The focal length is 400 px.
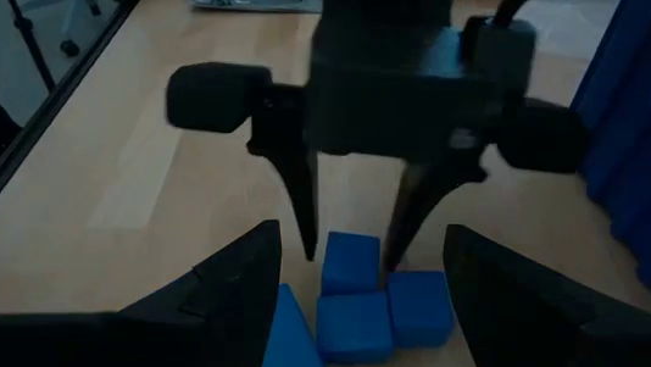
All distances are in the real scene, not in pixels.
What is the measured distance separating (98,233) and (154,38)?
26.0cm

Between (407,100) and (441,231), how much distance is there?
0.537ft

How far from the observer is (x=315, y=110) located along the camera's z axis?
0.128 meters

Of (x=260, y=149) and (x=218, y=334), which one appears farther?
(x=260, y=149)

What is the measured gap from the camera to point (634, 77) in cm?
23.4

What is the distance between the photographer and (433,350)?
0.215 meters

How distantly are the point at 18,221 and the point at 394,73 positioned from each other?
0.286 meters

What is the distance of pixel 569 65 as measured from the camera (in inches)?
15.52

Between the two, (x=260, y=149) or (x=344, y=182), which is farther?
(x=344, y=182)

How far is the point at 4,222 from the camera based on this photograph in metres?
0.272

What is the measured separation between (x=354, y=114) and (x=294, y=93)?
0.071m

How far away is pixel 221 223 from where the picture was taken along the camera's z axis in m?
0.271

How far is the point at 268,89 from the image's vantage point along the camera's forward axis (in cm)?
19.2

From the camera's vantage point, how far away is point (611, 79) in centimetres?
25.1

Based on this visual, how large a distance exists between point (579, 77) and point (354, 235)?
306mm

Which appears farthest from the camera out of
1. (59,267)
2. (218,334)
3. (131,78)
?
(131,78)

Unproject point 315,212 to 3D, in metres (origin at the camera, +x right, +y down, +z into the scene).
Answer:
(-0.005, 0.015, 0.212)

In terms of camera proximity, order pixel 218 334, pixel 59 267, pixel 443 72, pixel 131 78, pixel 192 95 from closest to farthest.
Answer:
pixel 218 334, pixel 443 72, pixel 192 95, pixel 59 267, pixel 131 78

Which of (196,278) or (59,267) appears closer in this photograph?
(196,278)

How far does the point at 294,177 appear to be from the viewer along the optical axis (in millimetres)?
195

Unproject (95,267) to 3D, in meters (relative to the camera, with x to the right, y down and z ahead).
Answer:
(-0.144, 0.053, 0.249)

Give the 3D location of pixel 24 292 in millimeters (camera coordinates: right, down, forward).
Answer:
(-181, 65, 239)

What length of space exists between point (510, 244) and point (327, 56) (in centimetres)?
19.8
